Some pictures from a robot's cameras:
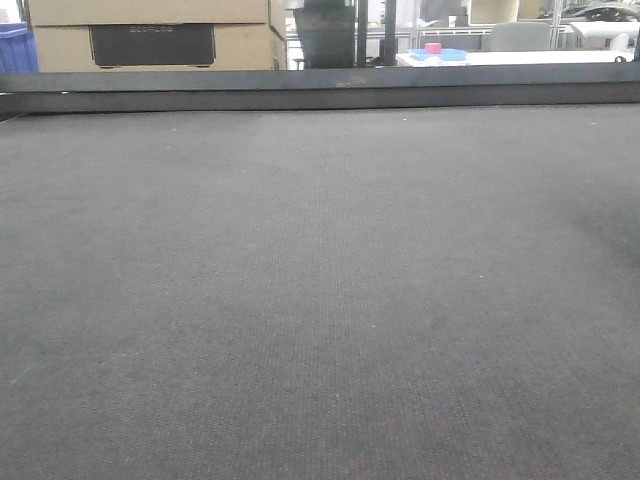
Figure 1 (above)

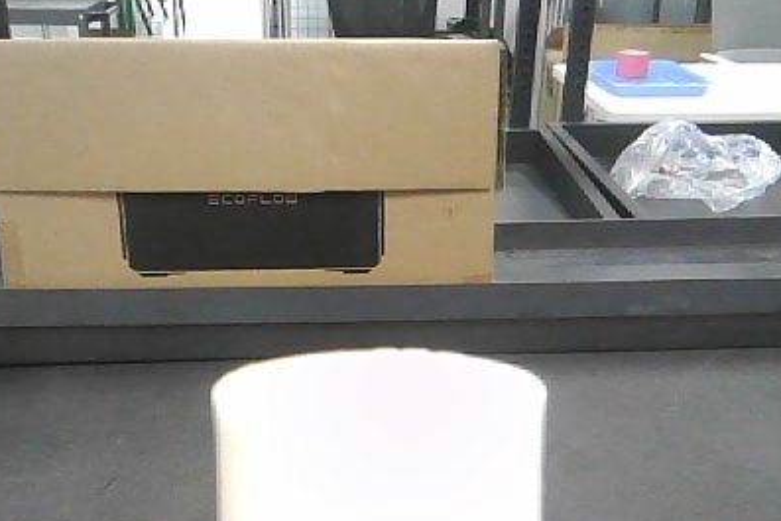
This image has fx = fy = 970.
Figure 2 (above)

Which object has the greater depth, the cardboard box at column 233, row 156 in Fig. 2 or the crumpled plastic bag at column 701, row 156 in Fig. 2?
crumpled plastic bag
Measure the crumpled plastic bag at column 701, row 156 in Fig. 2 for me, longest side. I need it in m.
0.22
